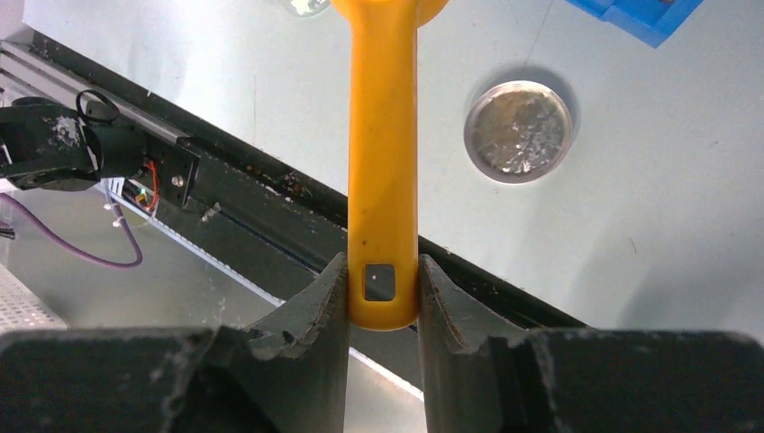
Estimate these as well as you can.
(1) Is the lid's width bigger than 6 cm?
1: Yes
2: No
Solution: 1
